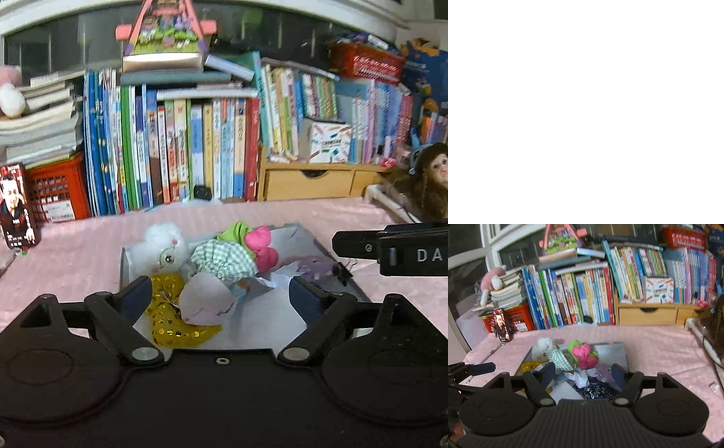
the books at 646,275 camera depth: 40.3 cm
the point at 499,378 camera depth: 6.8 cm
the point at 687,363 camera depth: 26.7 cm
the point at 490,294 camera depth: 48.2 cm
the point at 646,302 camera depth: 42.3 cm
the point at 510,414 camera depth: 4.3 cm
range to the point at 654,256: 36.7 cm
